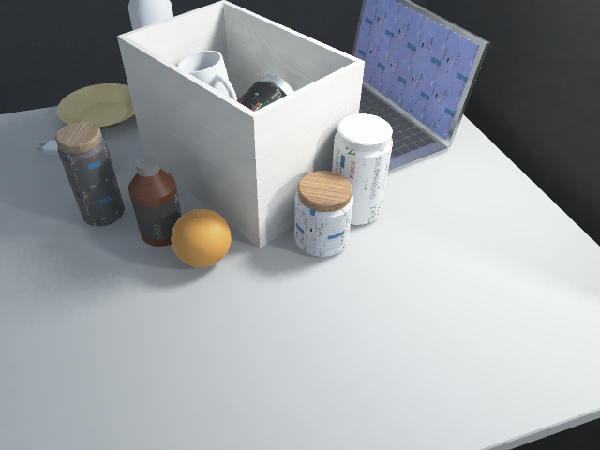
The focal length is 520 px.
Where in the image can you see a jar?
[322,213]

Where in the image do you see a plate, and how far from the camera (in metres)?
[97,105], 1.015 metres

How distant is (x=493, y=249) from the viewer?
760 mm

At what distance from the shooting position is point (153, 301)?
2.227ft

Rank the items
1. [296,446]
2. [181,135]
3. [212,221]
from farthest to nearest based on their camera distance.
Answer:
[181,135] > [212,221] > [296,446]

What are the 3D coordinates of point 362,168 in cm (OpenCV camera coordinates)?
(8.5, -7.7, 70.8)

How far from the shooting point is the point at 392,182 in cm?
86.7

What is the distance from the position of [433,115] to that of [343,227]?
34.7cm

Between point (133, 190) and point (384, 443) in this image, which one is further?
point (133, 190)

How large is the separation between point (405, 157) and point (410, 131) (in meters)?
0.081

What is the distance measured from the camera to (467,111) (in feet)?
3.562

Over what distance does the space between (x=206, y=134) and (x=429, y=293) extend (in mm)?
369

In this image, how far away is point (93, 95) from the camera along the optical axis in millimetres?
1024

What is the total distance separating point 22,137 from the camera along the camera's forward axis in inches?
36.98

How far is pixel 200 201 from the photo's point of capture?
2.698 feet

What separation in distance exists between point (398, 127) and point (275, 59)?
0.276 meters

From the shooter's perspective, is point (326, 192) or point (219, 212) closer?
point (326, 192)

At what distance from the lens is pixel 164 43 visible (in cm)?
80.2

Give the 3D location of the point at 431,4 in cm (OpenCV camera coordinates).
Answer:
(28.4, -47.7, 112.7)
